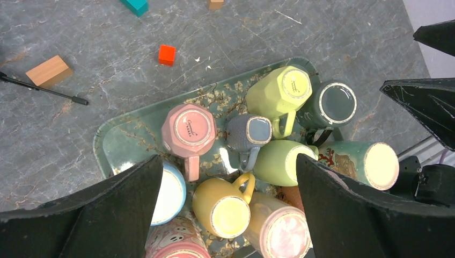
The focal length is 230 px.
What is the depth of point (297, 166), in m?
0.145
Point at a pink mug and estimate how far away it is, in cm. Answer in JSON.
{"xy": [188, 129], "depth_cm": 30.2}
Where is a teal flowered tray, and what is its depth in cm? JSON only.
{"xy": [127, 141], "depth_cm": 37.9}
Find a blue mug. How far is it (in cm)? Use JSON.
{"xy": [173, 189], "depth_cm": 30.7}
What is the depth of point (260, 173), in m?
0.408
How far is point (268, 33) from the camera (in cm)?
48.4
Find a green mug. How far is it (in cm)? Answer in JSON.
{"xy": [273, 169], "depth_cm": 36.7}
